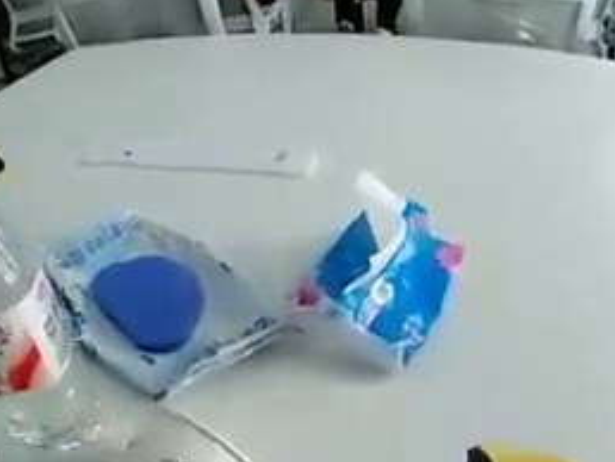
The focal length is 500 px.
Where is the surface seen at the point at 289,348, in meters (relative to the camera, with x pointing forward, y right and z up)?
(0.358, -0.011, -0.085)

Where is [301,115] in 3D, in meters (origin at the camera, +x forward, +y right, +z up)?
(0.681, -0.006, 0.158)

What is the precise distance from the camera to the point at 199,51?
995 millimetres

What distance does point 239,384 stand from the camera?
33.2 cm

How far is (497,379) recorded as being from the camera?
325 mm

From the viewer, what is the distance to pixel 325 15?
2855mm

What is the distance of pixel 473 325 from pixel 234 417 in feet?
0.62

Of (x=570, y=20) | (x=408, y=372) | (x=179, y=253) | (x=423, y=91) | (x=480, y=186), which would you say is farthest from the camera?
(x=570, y=20)

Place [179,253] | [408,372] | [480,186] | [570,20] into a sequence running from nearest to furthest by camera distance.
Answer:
[408,372], [179,253], [480,186], [570,20]

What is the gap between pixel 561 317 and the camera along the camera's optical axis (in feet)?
1.20

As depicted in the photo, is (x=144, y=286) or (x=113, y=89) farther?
(x=113, y=89)

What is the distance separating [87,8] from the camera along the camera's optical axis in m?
1.15

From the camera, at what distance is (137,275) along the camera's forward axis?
1.310 feet

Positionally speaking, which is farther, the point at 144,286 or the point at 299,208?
the point at 299,208

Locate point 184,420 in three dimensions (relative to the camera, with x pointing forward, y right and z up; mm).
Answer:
(223, -56, -91)

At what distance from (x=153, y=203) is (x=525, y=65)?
2.362ft

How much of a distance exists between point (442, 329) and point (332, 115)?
395 millimetres

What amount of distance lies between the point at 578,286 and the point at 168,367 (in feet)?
1.12

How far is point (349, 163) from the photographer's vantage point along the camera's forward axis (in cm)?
57.1

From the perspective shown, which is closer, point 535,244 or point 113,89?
point 535,244

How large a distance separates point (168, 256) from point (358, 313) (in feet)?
0.59

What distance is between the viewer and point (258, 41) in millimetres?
1016

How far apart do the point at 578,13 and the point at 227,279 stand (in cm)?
99.3
